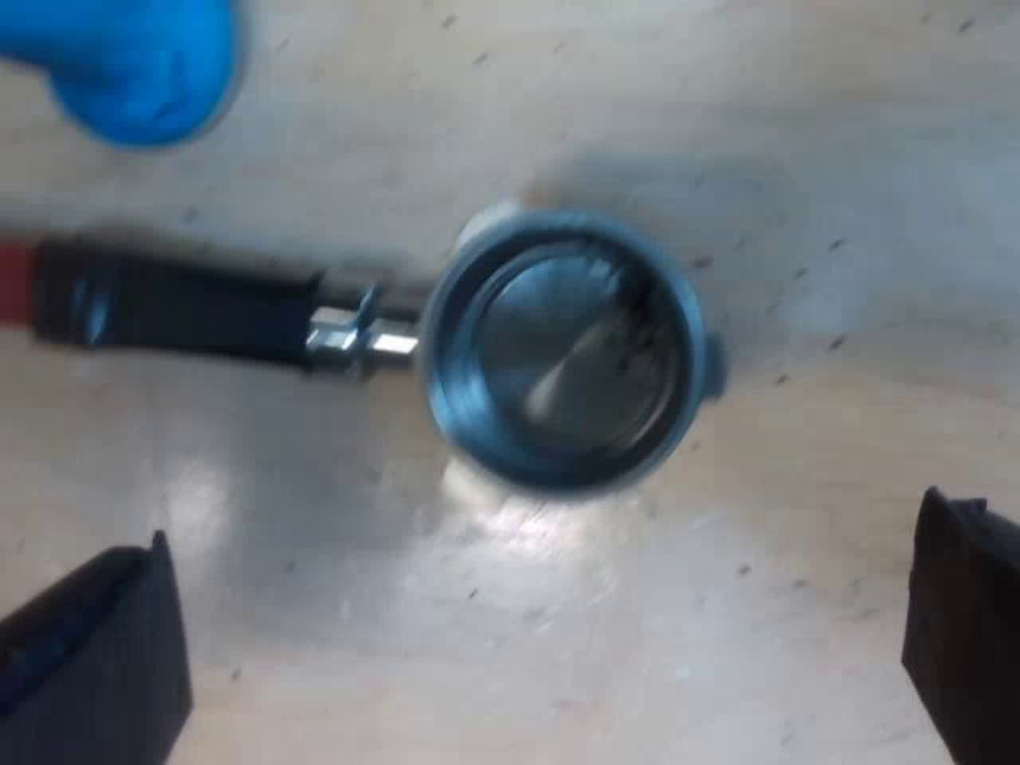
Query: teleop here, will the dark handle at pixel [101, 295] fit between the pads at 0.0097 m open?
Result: no
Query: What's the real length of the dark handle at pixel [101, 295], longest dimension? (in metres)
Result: It's about 0.065 m long.
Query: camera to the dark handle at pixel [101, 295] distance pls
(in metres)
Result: The dark handle at pixel [101, 295] sits about 0.227 m away.
